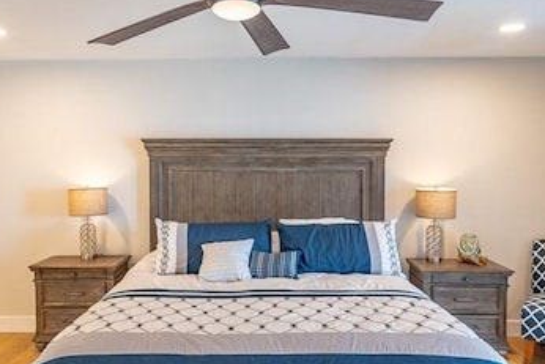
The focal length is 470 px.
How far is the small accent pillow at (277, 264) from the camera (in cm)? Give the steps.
Endpoints: (249, 263), (298, 264)
Physical size ≈ 34.1 cm
Apparent size = √((298 - 249)² + (264 - 263)²) = 49 px
Distance from the camera = focal length · physical size / apparent size = 470 · 34.1 / 49 = 327.1 cm
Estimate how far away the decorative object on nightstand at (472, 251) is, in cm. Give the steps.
Endpoints: (472, 234), (472, 264)
Physical size ≈ 24.9 cm
Apparent size = 264 - 234 = 30 px
Distance from the camera = focal length · physical size / apparent size = 470 · 24.9 / 30 = 390.1 cm
